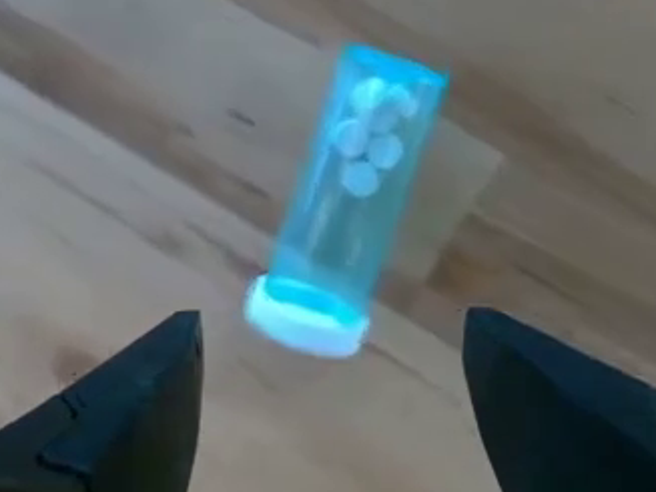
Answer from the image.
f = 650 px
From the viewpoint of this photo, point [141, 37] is 6.1 inches away.
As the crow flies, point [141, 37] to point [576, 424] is 5.1 inches.
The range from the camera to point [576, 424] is 3.0 inches.
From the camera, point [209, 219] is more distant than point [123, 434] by 3.8 inches.
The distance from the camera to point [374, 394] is 6.4 inches.
